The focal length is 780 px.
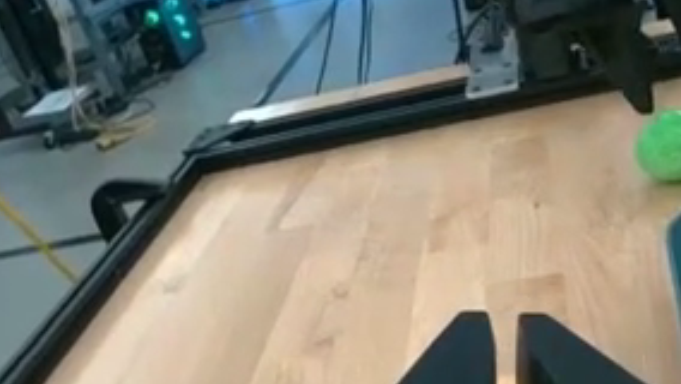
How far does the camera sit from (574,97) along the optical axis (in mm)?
703

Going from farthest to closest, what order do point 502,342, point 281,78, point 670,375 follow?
point 281,78 > point 502,342 > point 670,375

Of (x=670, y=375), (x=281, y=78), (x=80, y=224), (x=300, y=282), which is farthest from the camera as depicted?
(x=281, y=78)

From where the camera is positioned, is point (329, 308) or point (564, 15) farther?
point (329, 308)

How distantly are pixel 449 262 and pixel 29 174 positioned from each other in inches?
148.34

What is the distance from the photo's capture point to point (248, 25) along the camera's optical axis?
5317 mm

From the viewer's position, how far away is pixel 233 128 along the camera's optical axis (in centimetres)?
86.5

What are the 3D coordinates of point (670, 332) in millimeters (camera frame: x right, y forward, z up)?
(172, 384, -73)

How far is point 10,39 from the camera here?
4299 millimetres

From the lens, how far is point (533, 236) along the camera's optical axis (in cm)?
51.1

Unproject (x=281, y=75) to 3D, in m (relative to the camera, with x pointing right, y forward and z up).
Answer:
(-0.286, 4.078, 0.594)

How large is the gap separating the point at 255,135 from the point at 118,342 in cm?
32.9

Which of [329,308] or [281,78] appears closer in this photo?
[329,308]

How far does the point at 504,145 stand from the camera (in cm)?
65.9

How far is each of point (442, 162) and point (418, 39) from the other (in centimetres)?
289.3

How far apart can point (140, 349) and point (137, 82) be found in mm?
4403

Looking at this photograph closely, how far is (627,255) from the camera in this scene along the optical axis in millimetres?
456

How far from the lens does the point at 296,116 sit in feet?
2.767

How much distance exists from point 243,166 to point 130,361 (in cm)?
30.5

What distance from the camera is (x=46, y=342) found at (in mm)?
569

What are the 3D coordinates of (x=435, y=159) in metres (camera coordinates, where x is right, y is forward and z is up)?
(0.084, 0.677, 0.028)

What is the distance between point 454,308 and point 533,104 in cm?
31.2

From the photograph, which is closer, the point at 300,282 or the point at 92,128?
the point at 300,282
